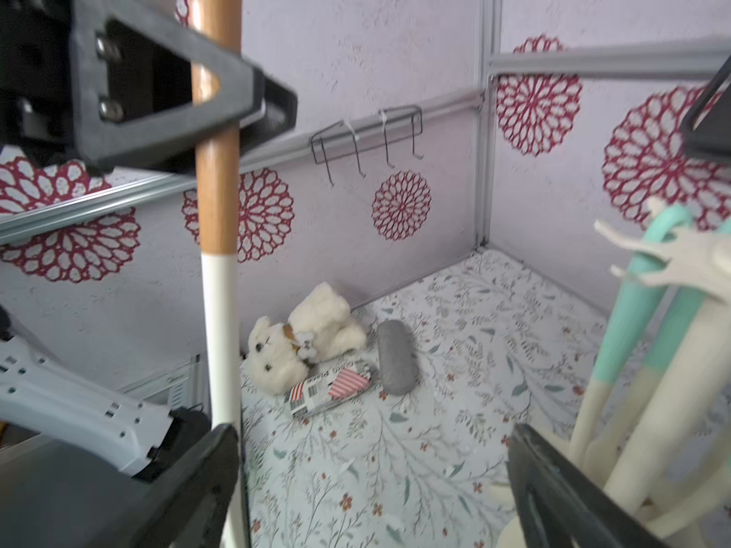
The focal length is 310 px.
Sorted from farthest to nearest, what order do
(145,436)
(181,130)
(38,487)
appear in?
(38,487), (145,436), (181,130)

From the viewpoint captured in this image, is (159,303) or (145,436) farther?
(159,303)

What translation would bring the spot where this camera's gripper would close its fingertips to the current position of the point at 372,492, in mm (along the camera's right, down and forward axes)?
(7, 246, 352)

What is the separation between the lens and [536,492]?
3.19 inches

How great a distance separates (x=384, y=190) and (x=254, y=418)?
0.531m

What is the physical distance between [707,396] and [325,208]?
2.110 feet

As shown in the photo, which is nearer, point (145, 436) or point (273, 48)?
point (145, 436)

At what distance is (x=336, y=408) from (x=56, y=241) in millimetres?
555

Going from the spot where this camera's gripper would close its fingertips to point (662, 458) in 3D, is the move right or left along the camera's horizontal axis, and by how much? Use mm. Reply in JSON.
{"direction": "right", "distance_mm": 166}

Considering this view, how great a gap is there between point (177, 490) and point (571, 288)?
817 millimetres

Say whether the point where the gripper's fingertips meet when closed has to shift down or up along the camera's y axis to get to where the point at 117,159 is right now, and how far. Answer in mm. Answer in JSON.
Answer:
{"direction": "up", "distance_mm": 92}

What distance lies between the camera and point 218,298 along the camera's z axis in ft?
0.469

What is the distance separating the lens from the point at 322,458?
499 millimetres

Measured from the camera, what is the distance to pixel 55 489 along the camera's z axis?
54.7 cm

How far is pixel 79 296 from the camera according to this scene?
59.1cm

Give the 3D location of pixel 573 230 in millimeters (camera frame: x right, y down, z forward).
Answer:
(449, -88, 647)

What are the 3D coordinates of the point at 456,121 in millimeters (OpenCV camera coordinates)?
(221, -343, 727)

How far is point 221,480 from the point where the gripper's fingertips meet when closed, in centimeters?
4.4

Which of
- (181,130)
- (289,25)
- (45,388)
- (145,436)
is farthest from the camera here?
(289,25)

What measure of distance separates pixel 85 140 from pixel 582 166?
2.354ft

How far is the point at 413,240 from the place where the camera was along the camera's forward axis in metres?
0.844

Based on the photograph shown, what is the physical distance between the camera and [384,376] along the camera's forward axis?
1.846 feet

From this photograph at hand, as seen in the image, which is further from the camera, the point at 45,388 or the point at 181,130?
the point at 45,388

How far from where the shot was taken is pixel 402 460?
0.474 meters

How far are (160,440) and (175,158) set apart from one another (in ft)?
1.275

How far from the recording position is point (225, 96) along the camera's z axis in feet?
0.374

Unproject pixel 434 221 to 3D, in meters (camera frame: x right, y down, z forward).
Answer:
(0.193, -0.136, 0.844)
